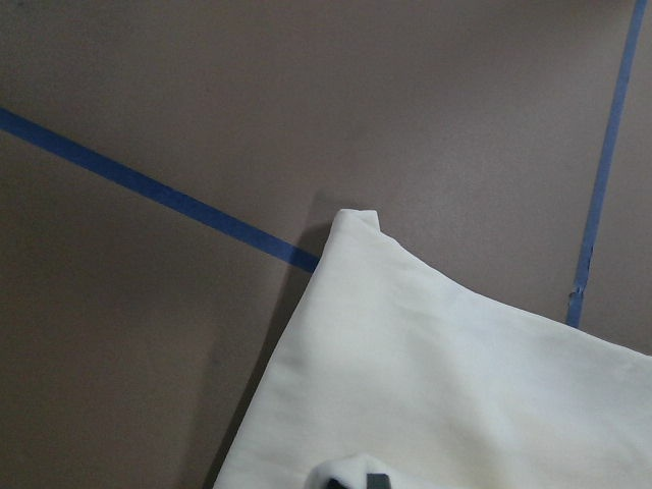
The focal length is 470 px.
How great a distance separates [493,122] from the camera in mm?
317

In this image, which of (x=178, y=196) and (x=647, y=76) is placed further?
(x=647, y=76)

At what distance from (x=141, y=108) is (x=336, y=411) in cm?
18.8

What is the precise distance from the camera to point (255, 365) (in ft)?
0.80

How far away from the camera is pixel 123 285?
0.23m

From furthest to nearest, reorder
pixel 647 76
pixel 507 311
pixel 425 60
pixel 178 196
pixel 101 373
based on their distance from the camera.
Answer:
1. pixel 647 76
2. pixel 425 60
3. pixel 507 311
4. pixel 178 196
5. pixel 101 373

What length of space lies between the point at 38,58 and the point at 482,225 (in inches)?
10.47

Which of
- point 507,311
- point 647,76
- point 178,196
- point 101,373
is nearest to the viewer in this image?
point 101,373

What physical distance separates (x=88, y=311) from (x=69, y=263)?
2.5 cm

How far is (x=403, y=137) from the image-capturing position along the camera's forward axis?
294 mm

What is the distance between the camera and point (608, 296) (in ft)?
1.04

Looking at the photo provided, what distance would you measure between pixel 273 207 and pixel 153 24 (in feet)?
0.40

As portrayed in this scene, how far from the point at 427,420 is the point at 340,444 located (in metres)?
0.05

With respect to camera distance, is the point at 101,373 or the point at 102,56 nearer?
the point at 101,373

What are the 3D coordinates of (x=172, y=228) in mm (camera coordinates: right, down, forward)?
(-79, -10, 244)

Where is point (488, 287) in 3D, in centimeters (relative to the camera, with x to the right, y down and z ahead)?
(10.0, 2.5, 29.2)

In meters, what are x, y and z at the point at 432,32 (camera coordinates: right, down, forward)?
(0.071, -0.144, 0.317)

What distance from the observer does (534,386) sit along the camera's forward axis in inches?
11.05

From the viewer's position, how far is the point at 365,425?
0.24 m

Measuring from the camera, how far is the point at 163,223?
243mm

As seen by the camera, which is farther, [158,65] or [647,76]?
[647,76]

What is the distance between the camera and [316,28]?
0.957ft

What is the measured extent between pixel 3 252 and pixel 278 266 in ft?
0.43
